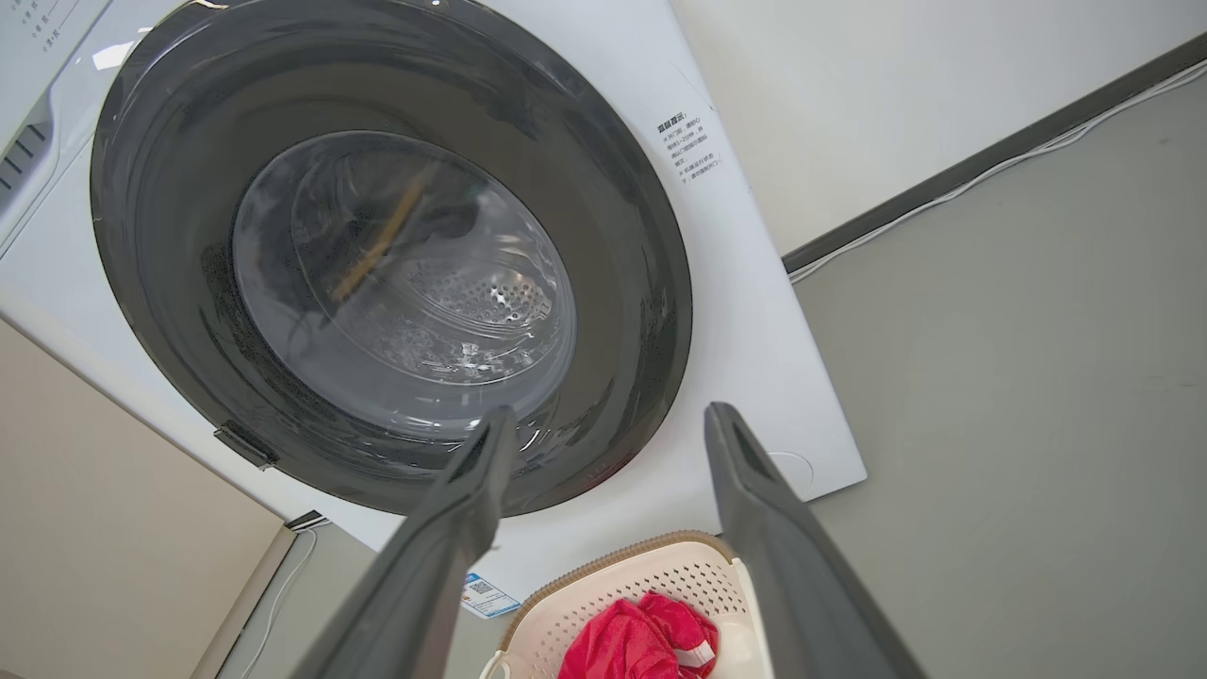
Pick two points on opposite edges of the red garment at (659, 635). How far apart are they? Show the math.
Real size ≈ 15.0 cm
Edge pixels: (579, 635), (718, 635)
Apparent size = 718 - 579 = 139 px
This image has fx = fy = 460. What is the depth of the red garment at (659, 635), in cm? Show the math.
Depth = focal length × real size / apparent size = 460 × 15.0 / 139 = 49.6 cm
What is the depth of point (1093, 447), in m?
0.427
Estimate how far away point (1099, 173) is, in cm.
63.5
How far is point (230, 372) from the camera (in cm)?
42.4
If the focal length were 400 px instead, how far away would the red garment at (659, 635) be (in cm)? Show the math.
Depth = focal length × real size / apparent size = 400 × 15.0 / 139 = 43.2 cm
